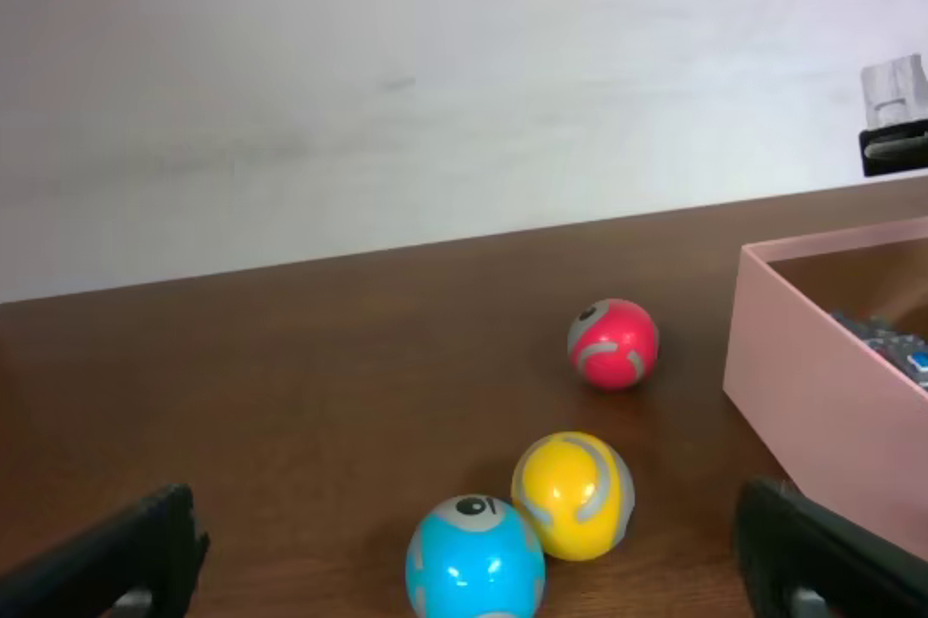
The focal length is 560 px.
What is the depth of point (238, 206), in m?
0.592
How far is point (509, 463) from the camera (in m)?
0.332
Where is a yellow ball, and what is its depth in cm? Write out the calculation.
Pixel: (571, 477)
Opposite edges: (541, 441), (611, 548)
Span in pixels = √((611 − 541)² + (548 − 441)²) = 128 px
True span ≈ 5.6 cm
Depth = focal length × true span ÷ span in pixels = 560 × 5.6 ÷ 128 = 24.5 cm
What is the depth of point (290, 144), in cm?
56.5
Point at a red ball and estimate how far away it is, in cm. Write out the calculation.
Pixel: (614, 334)
Opposite edges: (582, 312), (644, 375)
Span in pixels = √((644 − 582)² + (375 − 312)²) = 88 px
True span ≈ 5.5 cm
Depth = focal length × true span ÷ span in pixels = 560 × 5.5 ÷ 88 = 35.0 cm
